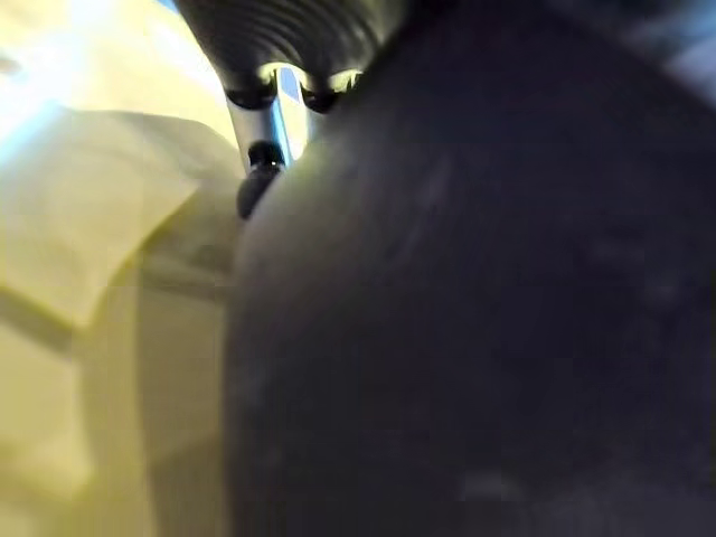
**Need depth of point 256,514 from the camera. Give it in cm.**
5.5

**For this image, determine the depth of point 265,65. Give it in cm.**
6.1

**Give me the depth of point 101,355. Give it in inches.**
2.8

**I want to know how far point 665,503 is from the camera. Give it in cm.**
3.2

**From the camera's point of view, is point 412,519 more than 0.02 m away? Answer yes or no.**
yes

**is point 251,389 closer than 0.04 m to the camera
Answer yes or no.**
no

